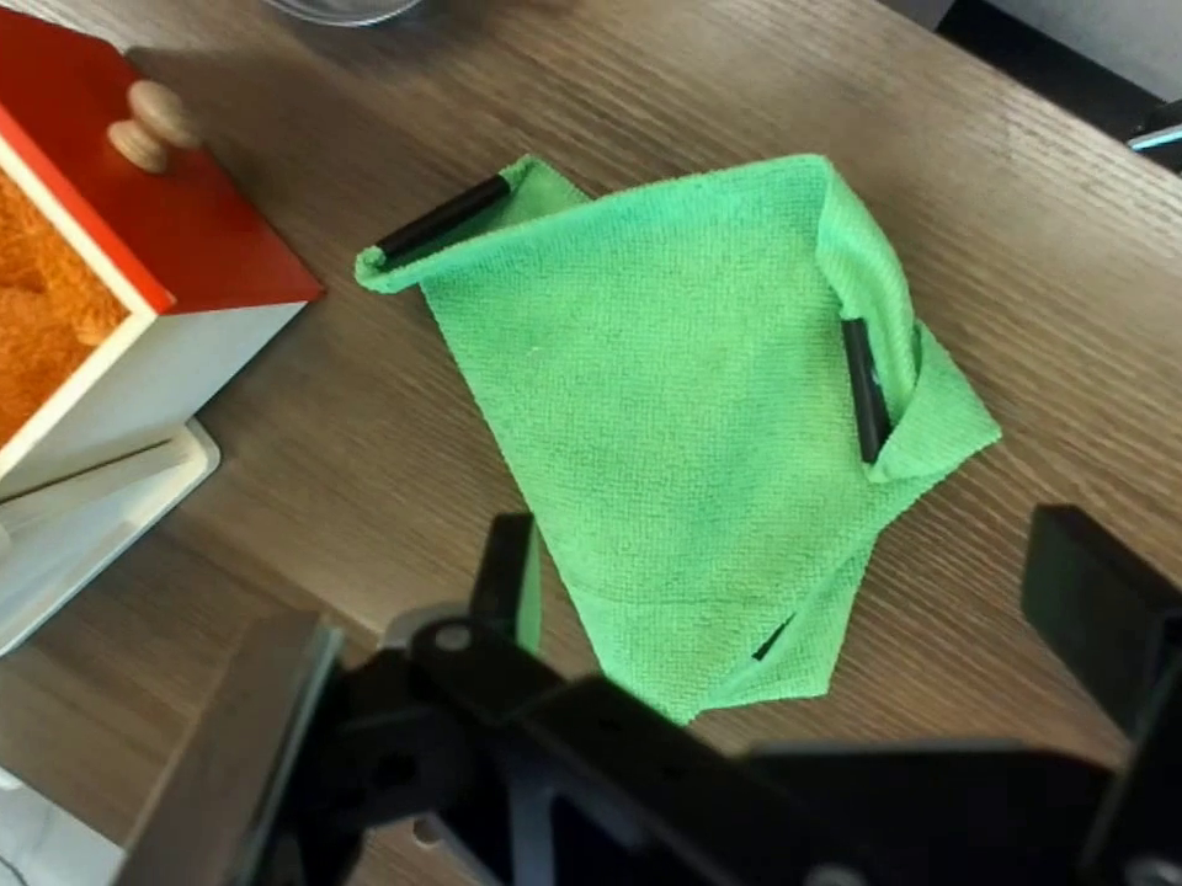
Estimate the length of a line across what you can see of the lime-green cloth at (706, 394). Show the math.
Real size ≈ 17.3 cm
Edges: (584, 199), (848, 620)
Size in the image = sqrt((848 - 584)^2 + (620 - 199)^2) = 497 px
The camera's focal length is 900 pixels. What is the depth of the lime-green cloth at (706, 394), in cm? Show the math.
Depth = focal length * real size / size in the image = 900 * 17.3 / 497 = 31.3 cm
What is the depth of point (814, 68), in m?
0.289
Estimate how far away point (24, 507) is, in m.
0.275
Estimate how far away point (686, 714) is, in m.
0.341
